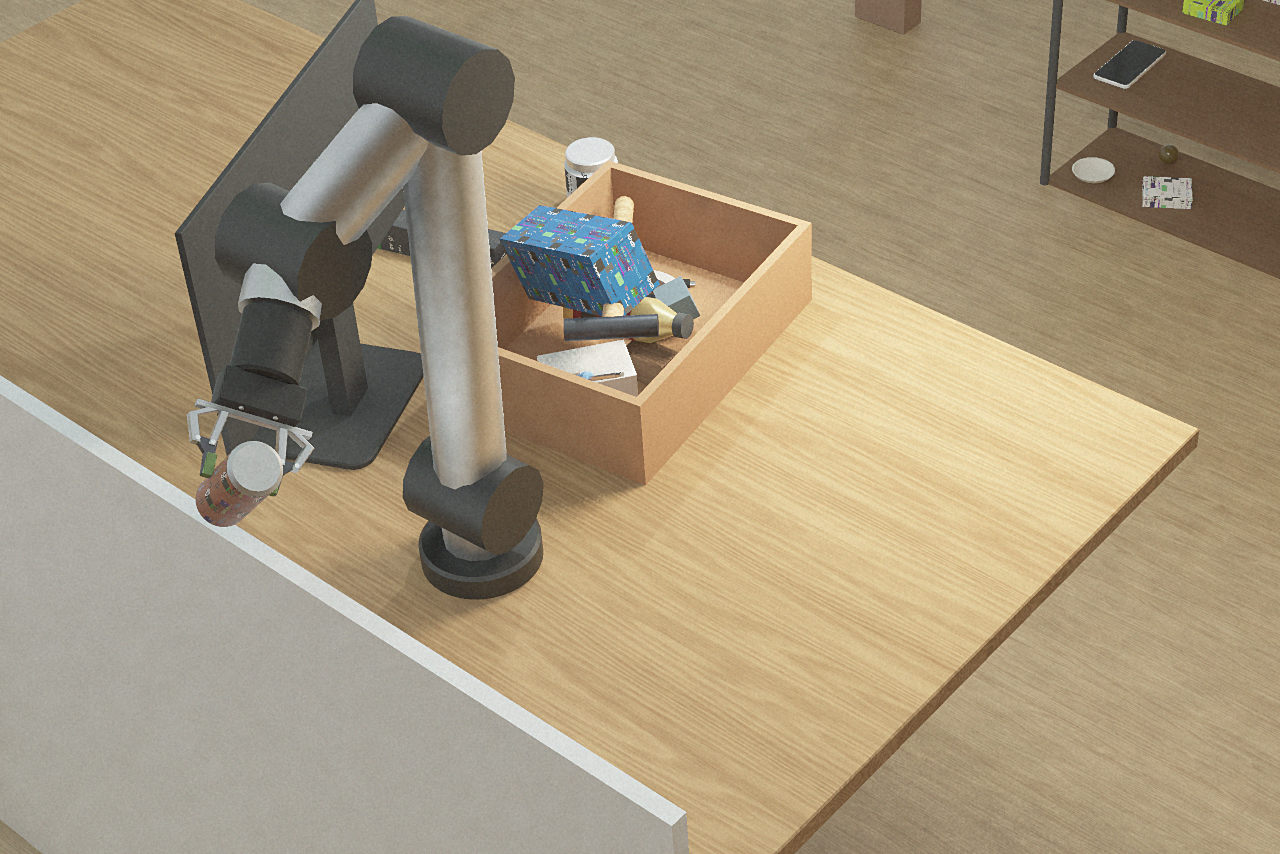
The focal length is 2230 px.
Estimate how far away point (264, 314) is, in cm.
213.9
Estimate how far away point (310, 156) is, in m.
2.536
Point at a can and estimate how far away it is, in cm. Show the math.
Pixel: (239, 484)
Edge pixels: (219, 464), (258, 503)
Size in pixels = sqrt((258 - 219)^2 + (503 - 464)^2) = 55 px
Actual size: about 5.0 cm
Distance = focal length * actual size / size in pixels = 2230 * 5.0 / 55 = 202.7 cm
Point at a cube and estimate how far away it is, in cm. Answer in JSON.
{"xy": [677, 297], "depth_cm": 274.2}
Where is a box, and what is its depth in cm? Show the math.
Pixel: (579, 260)
Edge pixels: (570, 308), (588, 214)
Size in pixels = sqrt((588 - 570)^2 + (308 - 214)^2) = 96 px
Actual size: about 11.5 cm
Distance = focal length * actual size / size in pixels = 2230 * 11.5 / 96 = 267.1 cm
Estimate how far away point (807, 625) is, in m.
2.405
